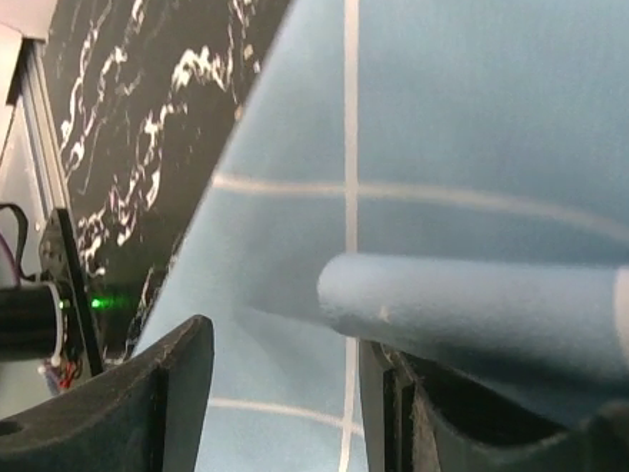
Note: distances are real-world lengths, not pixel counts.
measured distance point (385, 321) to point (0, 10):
57.0 centimeters
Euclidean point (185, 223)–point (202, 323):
18.6 centimeters
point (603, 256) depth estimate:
13.1 centimeters
